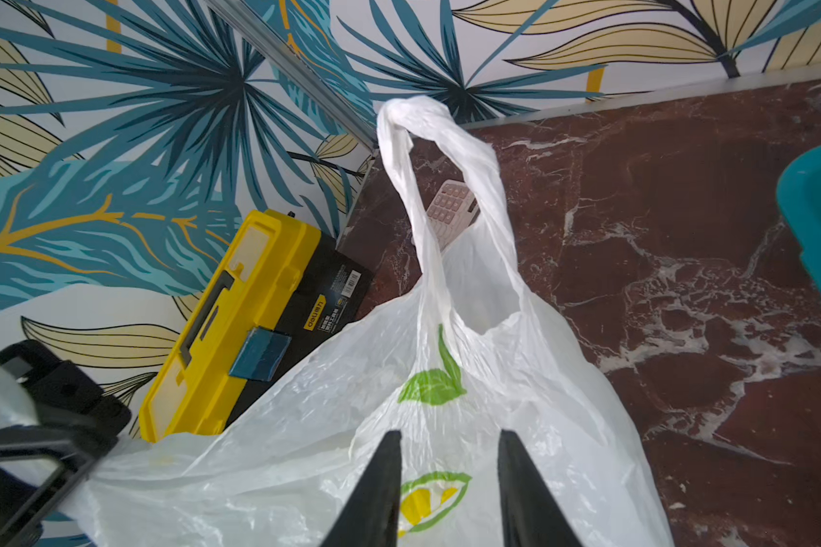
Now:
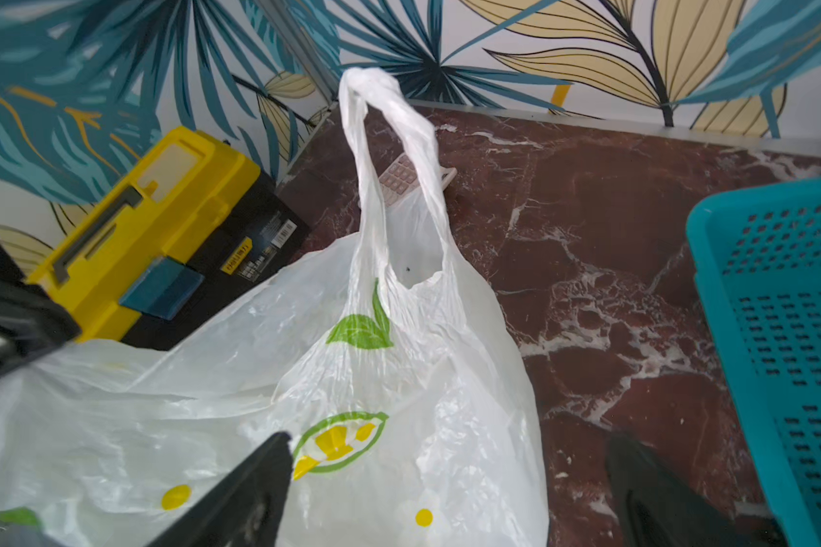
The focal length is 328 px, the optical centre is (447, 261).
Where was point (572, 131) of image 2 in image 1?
[617, 114]
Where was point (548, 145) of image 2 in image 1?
[591, 136]
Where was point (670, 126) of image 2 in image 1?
[735, 76]
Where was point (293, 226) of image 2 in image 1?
[357, 275]
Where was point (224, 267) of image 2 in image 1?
[306, 325]
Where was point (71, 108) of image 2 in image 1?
[175, 217]
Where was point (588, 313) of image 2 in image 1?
[674, 312]
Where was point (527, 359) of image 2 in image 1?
[611, 374]
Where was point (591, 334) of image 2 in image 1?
[683, 336]
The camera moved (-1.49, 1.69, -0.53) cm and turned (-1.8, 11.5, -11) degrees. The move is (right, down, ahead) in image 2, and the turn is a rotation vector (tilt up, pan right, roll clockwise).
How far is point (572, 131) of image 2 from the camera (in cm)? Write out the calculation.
In image 1: (617, 114)
Lens distortion: small, but non-square pixels can throw off triangulation
Depth by eye ≈ 47.2 cm
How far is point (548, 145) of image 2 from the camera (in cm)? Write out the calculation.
In image 1: (591, 136)
Lens distortion: small, but non-square pixels can throw off triangulation
Depth by eye ≈ 47.5 cm
